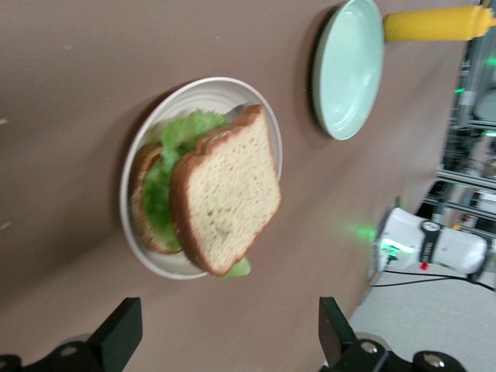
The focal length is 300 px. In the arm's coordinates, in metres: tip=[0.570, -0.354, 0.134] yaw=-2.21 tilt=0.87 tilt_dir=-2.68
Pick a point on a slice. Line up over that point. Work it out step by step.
Slice: pixel (225, 199)
Spot straight below the gripper: (125, 223)
Gap right in the picture: about 0.063 m
Gap up in the picture: about 0.014 m
Picture right, in the arm's axes = (cos(yaw), sin(yaw)) = (cos(-2.21), sin(-2.21)) = (-0.597, -0.803)
Picture up, in the arm's axes = (-sin(yaw), cos(yaw)) = (0.803, -0.597)
Move = gap right * picture right + gap up * picture up = 0.063 * (-0.597, -0.803) + 0.014 * (0.803, -0.597) = (-0.026, -0.059) m
New position = tip + move = (0.570, -0.354) + (-0.026, -0.059) = (0.544, -0.413) m
Length of the move = sqrt((-0.026)^2 + (-0.059)^2) = 0.064 m
Lined up before the move (within 0.02 m)? 0.064 >= 0.02, so no
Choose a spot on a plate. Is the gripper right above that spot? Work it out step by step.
Plate: pixel (219, 94)
Spot straight below the gripper: (125, 223)
Gap right in the picture: about 0.120 m
Gap up in the picture: about 0.085 m
Picture right, in the arm's axes = (cos(yaw), sin(yaw)) = (cos(-2.21), sin(-2.21)) = (-0.597, -0.803)
Picture up, in the arm's axes = (-sin(yaw), cos(yaw)) = (0.803, -0.597)
Move = gap right * picture right + gap up * picture up = 0.120 * (-0.597, -0.803) + 0.085 * (0.803, -0.597) = (-0.003, -0.147) m
New position = tip + move = (0.570, -0.354) + (-0.003, -0.147) = (0.567, -0.501) m
Length of the move = sqrt((-0.003)^2 + (-0.147)^2) = 0.147 m
Lined up (within 0.02 m)? 0.147 >= 0.02, so no
